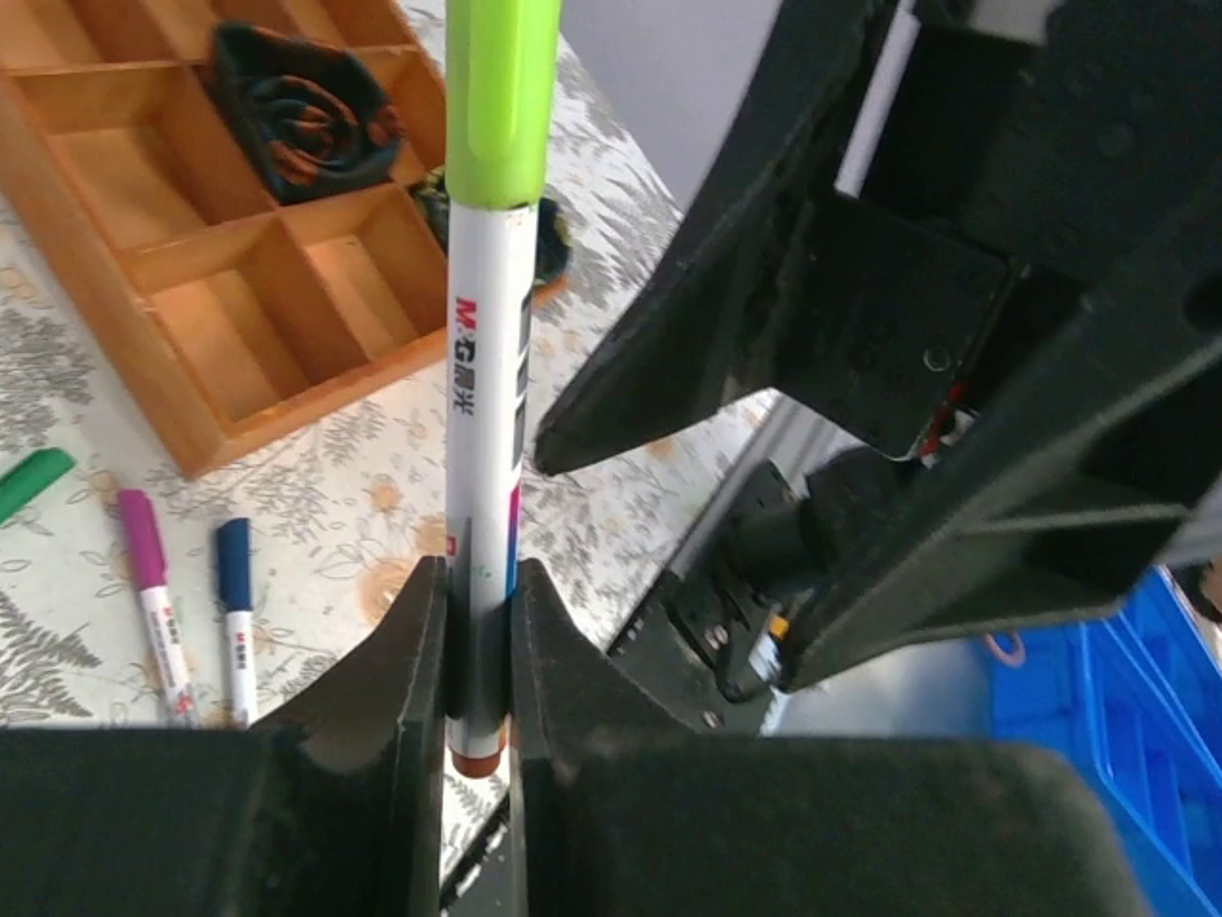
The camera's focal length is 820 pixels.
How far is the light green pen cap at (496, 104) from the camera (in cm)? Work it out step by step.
Real size ≈ 1.1 cm
Edge pixels: (448, 104), (553, 105)
Size in pixels = √((553 − 448)² + (105 − 104)²) = 105 px
Distance from the camera = focal length × real size ÷ size in pixels = 820 × 1.1 ÷ 105 = 8.6 cm
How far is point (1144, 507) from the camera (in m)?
0.139
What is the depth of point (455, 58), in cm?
8.0
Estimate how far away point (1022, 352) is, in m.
0.171
